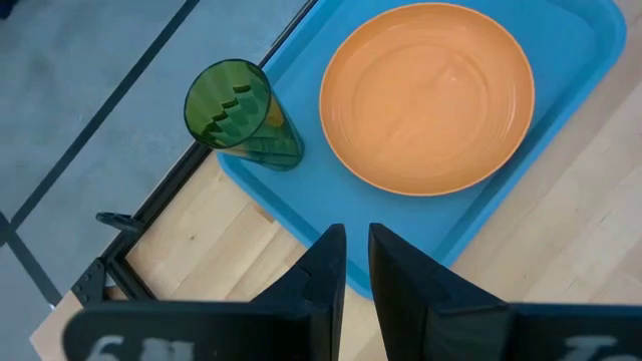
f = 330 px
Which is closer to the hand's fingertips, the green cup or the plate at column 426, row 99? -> green cup
